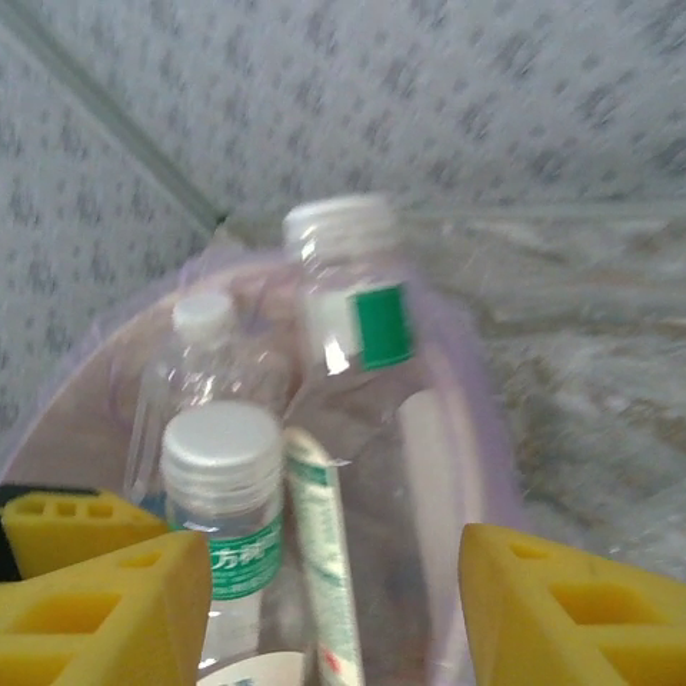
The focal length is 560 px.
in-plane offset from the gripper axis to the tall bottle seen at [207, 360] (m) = left by 0.059, then down by 0.050
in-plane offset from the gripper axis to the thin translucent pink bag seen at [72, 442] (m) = left by 0.146, then down by 0.112
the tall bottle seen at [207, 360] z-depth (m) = 0.268
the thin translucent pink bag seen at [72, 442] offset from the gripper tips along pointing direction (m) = 0.191
